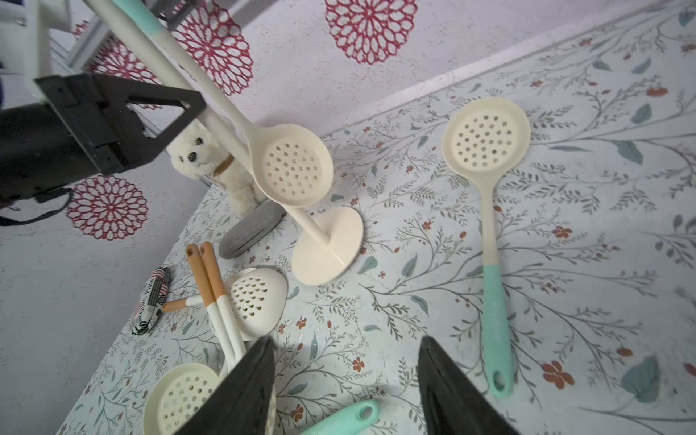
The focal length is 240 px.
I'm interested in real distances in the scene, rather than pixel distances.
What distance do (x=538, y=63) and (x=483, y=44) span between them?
0.111 metres

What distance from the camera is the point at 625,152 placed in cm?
26.3

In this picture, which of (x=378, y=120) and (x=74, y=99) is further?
(x=378, y=120)

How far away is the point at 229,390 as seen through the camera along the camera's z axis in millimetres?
68

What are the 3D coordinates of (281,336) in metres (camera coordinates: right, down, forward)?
(-0.092, 0.168, 0.354)

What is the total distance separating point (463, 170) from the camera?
0.348 meters

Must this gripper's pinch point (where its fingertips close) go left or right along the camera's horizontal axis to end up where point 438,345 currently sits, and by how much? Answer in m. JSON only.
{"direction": "right", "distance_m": 0.032}

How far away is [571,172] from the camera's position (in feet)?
0.921

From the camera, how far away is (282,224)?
0.511m

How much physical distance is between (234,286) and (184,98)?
0.271 metres

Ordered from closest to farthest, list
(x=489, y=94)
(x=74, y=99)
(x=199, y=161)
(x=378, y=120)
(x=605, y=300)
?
(x=74, y=99), (x=605, y=300), (x=489, y=94), (x=199, y=161), (x=378, y=120)

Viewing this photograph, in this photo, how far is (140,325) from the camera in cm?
50.9

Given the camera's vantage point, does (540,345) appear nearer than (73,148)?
No

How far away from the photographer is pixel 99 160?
19.4 cm

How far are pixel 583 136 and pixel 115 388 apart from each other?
2.866 ft

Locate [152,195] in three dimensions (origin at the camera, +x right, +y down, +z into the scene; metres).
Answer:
(-0.613, -0.052, 0.774)

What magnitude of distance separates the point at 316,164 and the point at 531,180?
0.271 m

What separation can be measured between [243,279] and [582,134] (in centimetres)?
51.0

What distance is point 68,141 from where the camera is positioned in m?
0.181

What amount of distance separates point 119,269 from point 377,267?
0.763 m

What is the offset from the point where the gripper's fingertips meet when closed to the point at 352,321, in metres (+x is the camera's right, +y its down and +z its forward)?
(0.009, 0.079, 0.217)

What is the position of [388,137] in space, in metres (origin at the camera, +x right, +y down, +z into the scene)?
(0.088, -0.144, 0.494)

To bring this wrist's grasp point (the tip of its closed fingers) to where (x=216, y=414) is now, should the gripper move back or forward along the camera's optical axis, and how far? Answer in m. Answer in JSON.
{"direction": "back", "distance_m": 0.036}

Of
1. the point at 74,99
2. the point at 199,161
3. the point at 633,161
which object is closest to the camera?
the point at 74,99

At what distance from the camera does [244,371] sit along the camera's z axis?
0.245 feet

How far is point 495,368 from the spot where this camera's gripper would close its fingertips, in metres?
0.197

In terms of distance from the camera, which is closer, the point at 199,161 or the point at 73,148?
the point at 73,148
